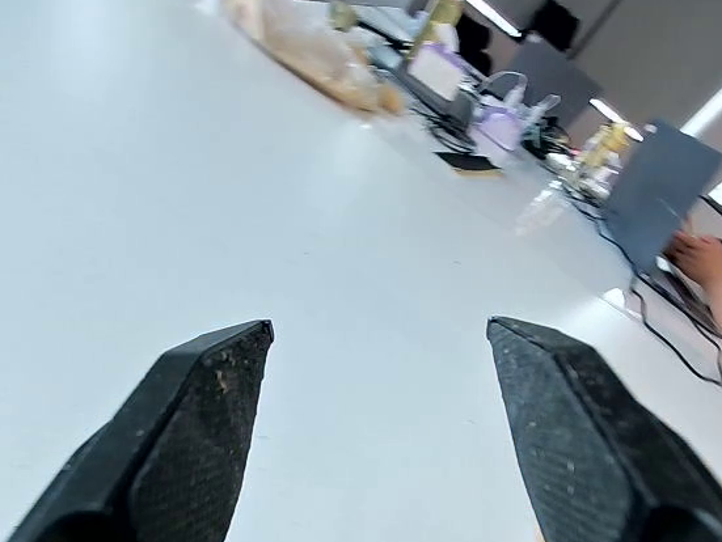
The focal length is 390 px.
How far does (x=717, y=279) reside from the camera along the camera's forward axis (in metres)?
0.875

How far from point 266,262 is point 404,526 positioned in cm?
14.9

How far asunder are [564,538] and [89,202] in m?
0.220

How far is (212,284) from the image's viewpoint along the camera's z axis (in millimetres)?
195

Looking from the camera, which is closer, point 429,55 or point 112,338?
point 112,338

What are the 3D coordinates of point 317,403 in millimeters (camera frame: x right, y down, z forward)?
(-20, 60, 176)

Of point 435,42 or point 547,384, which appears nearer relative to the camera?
point 547,384

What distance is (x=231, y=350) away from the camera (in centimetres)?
7.7

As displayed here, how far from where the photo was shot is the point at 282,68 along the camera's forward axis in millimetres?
471

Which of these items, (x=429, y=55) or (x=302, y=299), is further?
(x=429, y=55)

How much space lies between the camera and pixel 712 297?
87.8 cm

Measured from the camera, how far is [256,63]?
1.444 ft

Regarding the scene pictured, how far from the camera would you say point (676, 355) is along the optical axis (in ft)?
1.751

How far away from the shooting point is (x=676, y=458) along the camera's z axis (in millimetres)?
50

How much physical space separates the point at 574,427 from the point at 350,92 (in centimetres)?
48.3

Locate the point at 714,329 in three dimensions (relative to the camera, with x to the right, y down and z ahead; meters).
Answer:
(0.706, 0.116, 0.772)

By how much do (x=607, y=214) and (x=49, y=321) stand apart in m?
1.066
